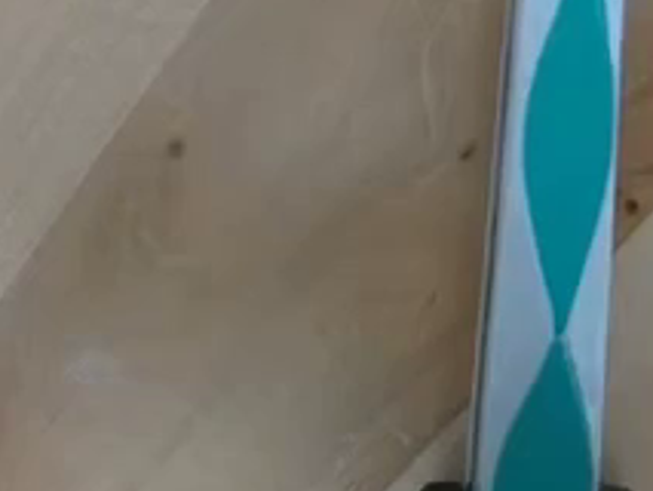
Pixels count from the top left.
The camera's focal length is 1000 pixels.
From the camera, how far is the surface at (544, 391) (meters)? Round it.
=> 0.10 meters
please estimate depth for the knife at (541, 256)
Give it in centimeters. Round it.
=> 9 centimeters
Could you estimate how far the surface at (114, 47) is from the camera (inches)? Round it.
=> 4 inches
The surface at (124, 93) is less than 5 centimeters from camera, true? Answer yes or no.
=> No
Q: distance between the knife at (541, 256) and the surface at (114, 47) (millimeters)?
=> 47 millimeters
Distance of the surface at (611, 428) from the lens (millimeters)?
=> 104 millimeters
